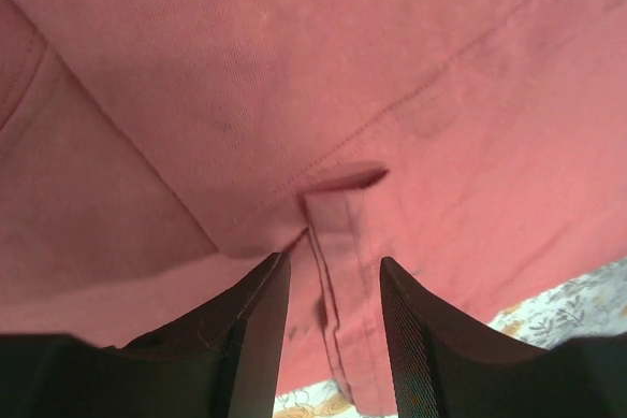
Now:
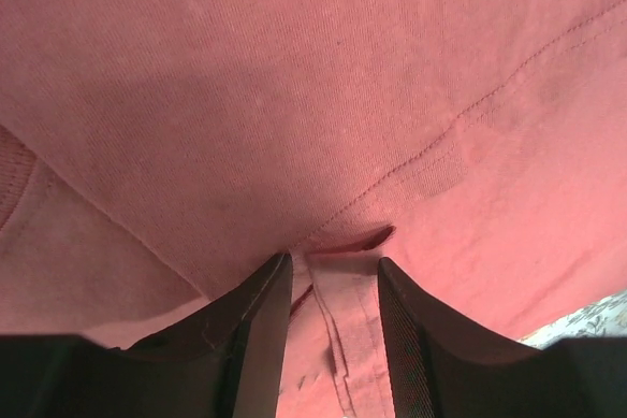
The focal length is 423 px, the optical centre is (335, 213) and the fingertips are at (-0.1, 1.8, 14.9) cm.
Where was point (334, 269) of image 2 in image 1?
[330, 209]
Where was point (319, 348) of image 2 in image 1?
[311, 298]
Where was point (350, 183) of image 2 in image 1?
[348, 116]
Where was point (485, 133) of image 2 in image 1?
[477, 78]
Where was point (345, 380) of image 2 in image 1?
[335, 336]
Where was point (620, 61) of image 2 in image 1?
[603, 17]
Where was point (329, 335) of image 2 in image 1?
[321, 284]
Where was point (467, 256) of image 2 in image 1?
[456, 213]
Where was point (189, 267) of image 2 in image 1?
[188, 189]
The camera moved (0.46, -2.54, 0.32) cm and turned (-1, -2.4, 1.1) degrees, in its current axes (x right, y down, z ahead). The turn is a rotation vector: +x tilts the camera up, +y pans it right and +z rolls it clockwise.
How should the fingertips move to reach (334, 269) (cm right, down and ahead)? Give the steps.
In image 1: (330, 209)
Lens distortion: small
Corrected for the turn = (330, 209) rotated by (1, 2.4, -1.1) degrees = (348, 202)
Parallax in y = 202 − 269 = -67 px
Pixels from centre = 202 − 213 = -11 px
Depth = (focal length × move down − pixels from centre × move ahead) ÷ parallax = (423 × (-2.54) − (-11) × 0.32) ÷ (-67) = (-1074.42 − (-3.52)) ÷ (-67) = -1070.9 ÷ (-67) = 16.0 cm
Right of the camera = (x − centre x) × depth ÷ focal length = (334 − 335) × 16.0 ÷ 423 = 0.0 cm
Down from the camera = (y − centre y) × depth ÷ focal length = (269 − 213) × 16.0 ÷ 423 = 2.1 cm
From the fingertips = (right, down, depth) − fingertips = (0.0, 2.1, 16.0) − (-0.1, 1.8, 14.9) = (0.1, 0.3, 1.1) cm
Between the fingers? maybe
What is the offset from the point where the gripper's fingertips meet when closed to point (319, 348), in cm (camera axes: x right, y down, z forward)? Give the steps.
In image 1: (311, 298)
Lens distortion: small
Corrected for the turn = (311, 298) rotated by (1, 2.4, -1.1) degrees = (330, 291)
Parallax in y = 291 − 348 = -57 px
Pixels from centre = 291 − 213 = 78 px
Depth = (focal length × move down − pixels from centre × move ahead) ÷ parallax = (423 × (-2.54) − 78 × 0.32) ÷ (-57) = (-1074.42 − 24.96) ÷ (-57) = -1099.38 ÷ (-57) = 19.3 cm
Right of the camera = (x − centre x) × depth ÷ focal length = (319 − 335) × 19.3 ÷ 423 = -0.7 cm
Down from the camera = (y − centre y) × depth ÷ focal length = (348 − 213) × 19.3 ÷ 423 = 6.2 cm
From the fingertips = (right, down, depth) − fingertips = (-0.7, 6.2, 19.3) − (-0.1, 1.8, 14.9) = (-0.6, 4.4, 4.4) cm
Between the fingers? no
